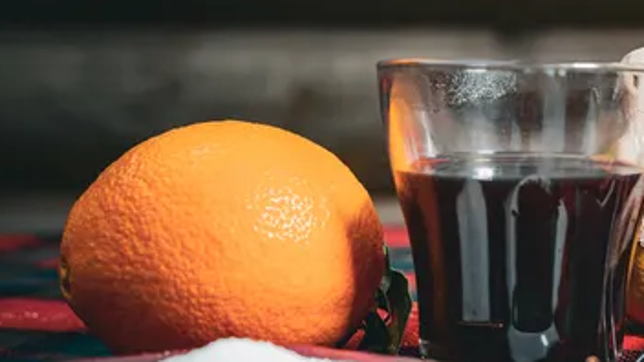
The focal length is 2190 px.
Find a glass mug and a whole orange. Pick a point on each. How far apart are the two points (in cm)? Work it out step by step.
Glass mug: at (527, 207), depth ≈ 63.8 cm
Whole orange: at (222, 242), depth ≈ 62.6 cm
Gap across the image ≈ 8.8 cm
Depth gap = 63.8 − 62.6 = 1.2 cm
Total distance = √(gap across the image² + depth gap²) = √(8.8² + 1.2²) = 8.9 cm
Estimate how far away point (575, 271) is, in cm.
64.9
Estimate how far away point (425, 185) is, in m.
0.646
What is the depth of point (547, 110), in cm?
63.8
